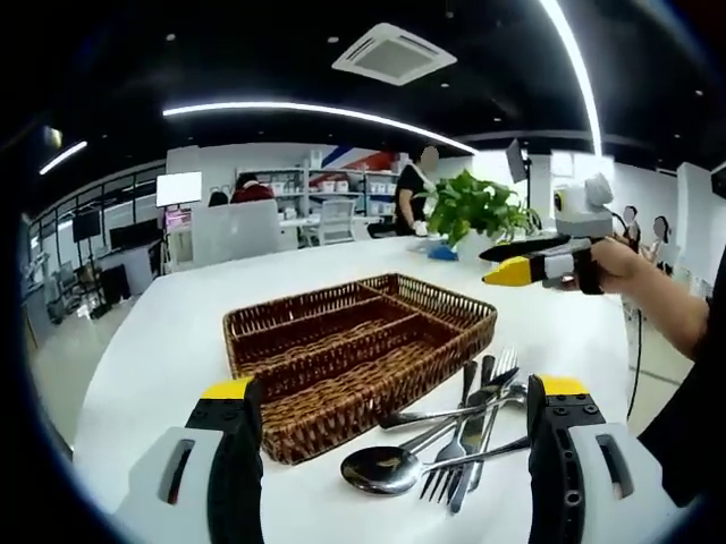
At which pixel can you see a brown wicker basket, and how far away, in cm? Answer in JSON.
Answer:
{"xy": [296, 425], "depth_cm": 14.2}

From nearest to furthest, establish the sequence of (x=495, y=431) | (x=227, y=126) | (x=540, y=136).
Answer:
(x=495, y=431)
(x=227, y=126)
(x=540, y=136)

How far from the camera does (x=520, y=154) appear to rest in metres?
1.475

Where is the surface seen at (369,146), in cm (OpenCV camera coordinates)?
(-28.7, -251.9, 407.9)

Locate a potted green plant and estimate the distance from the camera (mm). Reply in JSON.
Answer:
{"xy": [477, 211], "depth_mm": 659}

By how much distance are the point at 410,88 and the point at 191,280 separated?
317.2 cm

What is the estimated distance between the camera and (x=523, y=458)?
14.2 cm

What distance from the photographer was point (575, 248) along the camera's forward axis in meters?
0.191

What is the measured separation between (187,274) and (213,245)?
0.236 meters

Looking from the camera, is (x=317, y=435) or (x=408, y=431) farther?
(x=408, y=431)

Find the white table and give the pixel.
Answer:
[170,341]

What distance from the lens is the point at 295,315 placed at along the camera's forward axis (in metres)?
0.372

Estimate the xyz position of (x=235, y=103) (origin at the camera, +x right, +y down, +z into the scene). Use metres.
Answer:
(-1.948, -2.295, 2.045)

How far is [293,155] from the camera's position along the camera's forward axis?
3634 millimetres

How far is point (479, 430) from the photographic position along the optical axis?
0.603 ft

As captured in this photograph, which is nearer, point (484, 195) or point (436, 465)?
point (436, 465)

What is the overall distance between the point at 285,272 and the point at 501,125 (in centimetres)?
434.7

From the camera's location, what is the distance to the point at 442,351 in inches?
9.47

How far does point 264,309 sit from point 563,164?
5090mm

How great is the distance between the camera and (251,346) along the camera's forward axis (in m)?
0.264
